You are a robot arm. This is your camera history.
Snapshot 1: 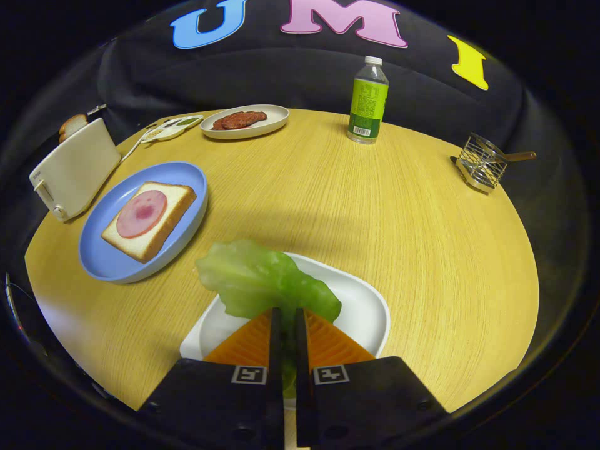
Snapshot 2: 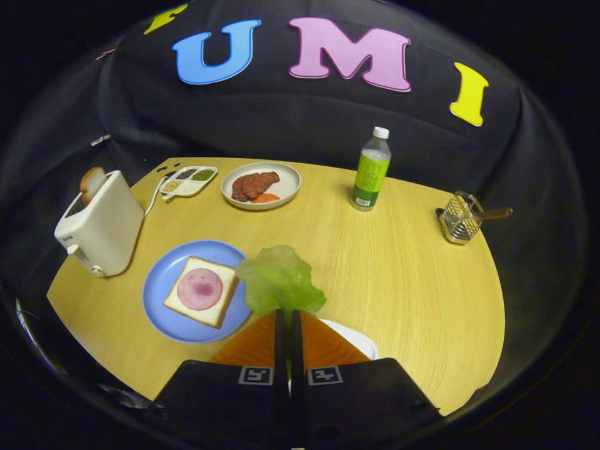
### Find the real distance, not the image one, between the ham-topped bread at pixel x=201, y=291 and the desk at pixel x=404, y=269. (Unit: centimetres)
35.1 cm

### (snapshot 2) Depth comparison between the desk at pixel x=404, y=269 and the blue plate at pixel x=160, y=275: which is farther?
The desk

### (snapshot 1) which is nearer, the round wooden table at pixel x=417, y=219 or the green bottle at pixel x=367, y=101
The round wooden table

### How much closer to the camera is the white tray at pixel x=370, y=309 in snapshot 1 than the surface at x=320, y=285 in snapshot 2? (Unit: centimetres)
16.5 cm

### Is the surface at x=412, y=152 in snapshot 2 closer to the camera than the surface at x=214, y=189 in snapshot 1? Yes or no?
No

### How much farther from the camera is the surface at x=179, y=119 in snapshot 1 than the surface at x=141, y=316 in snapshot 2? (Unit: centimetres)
22.1 cm

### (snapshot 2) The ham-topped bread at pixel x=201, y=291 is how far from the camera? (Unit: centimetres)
26.6 cm

